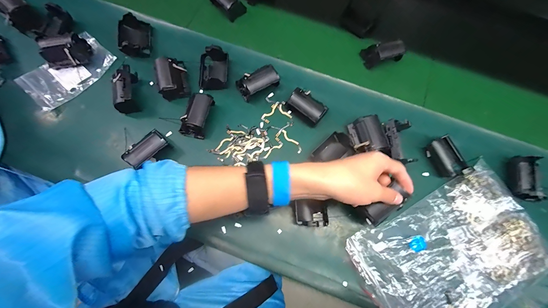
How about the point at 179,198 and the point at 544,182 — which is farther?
the point at 544,182

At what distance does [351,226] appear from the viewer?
0.39 m

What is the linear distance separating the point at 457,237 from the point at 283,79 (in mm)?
391

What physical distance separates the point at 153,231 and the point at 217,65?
1.071 feet

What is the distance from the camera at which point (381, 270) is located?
1.165 feet

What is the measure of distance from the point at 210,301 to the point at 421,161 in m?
0.45

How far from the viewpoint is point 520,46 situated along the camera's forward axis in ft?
2.62

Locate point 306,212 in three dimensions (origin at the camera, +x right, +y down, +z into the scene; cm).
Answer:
(5.3, 9.5, 38.5)

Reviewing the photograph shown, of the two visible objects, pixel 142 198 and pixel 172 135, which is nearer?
pixel 142 198

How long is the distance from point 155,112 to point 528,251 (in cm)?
65.1

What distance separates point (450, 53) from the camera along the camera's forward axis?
35.67 inches

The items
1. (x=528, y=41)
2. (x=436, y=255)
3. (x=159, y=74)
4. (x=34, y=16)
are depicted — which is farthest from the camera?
(x=528, y=41)

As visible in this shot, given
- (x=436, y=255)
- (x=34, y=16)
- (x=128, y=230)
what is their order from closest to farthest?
(x=128, y=230) → (x=436, y=255) → (x=34, y=16)

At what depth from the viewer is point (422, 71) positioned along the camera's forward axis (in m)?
0.49

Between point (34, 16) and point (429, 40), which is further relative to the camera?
point (429, 40)

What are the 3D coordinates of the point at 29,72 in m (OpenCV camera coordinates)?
(-0.457, -0.152, 0.443)

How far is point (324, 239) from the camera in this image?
1.243 feet

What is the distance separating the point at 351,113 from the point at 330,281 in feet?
0.94

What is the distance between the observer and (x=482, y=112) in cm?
46.0

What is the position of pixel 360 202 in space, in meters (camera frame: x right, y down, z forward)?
(0.104, 0.058, 0.285)

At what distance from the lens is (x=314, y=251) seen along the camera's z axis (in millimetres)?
372

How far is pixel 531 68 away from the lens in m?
0.79

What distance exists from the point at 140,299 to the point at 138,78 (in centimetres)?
39.3
